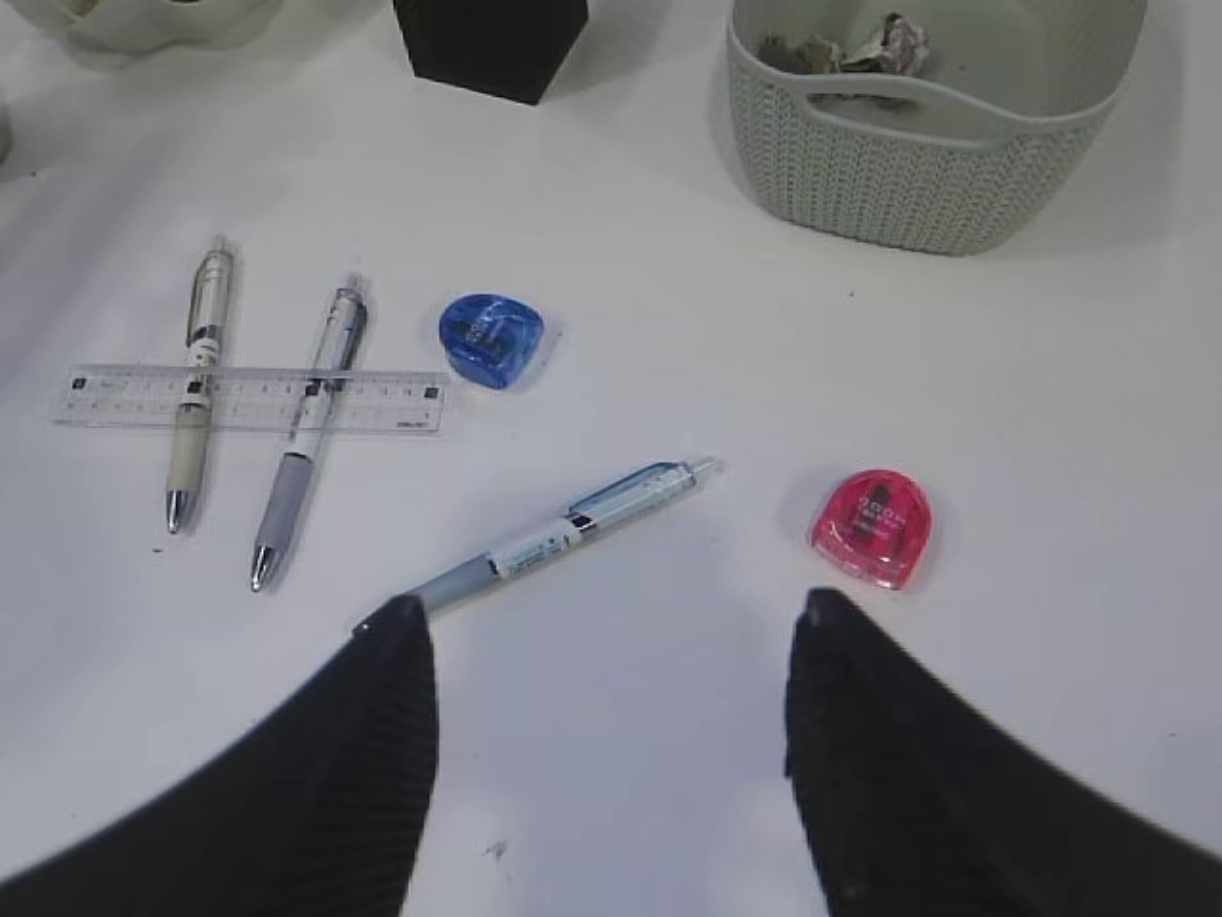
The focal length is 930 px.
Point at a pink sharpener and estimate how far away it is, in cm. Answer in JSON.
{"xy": [877, 526], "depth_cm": 33.8}
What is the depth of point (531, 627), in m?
0.343
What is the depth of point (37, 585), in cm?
36.6
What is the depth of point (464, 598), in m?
0.350
